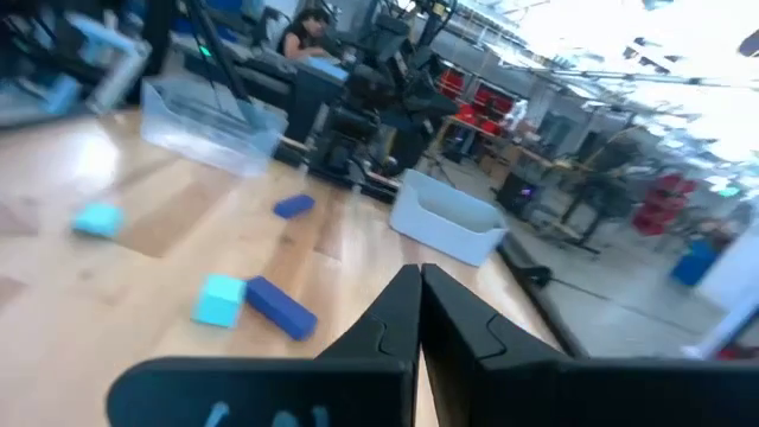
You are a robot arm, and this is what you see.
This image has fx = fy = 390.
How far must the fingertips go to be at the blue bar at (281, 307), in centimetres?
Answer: 26.2 centimetres.
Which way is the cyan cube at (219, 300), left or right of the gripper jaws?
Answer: Left.
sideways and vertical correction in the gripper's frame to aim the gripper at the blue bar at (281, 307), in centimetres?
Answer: Left: 10.2 centimetres, then down: 14.1 centimetres.
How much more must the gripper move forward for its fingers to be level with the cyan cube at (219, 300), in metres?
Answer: 0.162 metres.
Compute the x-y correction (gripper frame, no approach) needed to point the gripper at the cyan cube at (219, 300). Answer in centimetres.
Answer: Left: 13.9 centimetres, then down: 11.2 centimetres.
